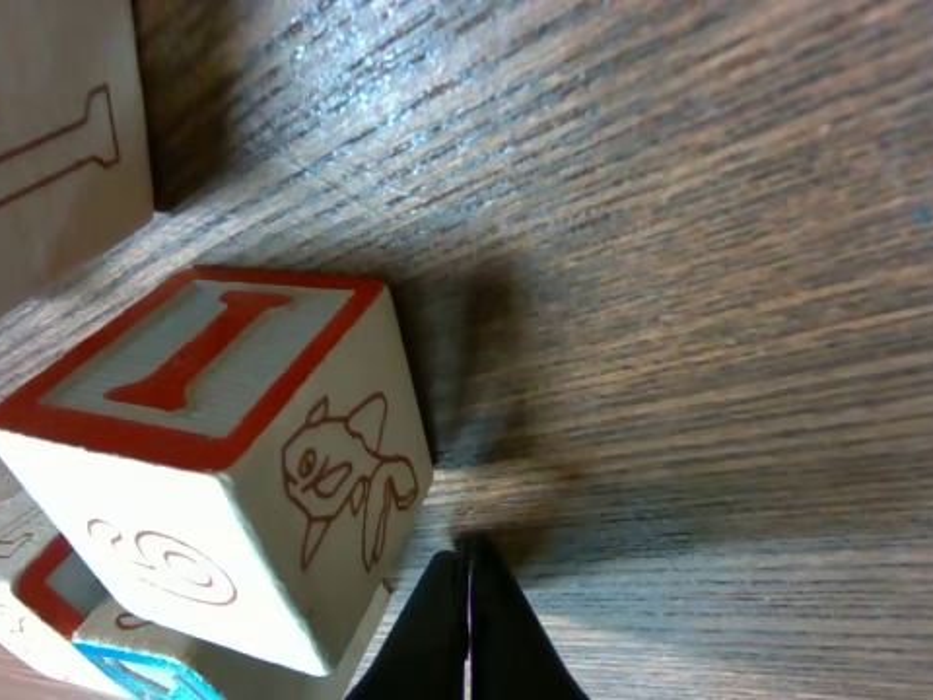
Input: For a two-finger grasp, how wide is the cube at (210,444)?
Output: Approximately 4.1 cm
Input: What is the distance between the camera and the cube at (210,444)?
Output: Approximately 5.1 cm
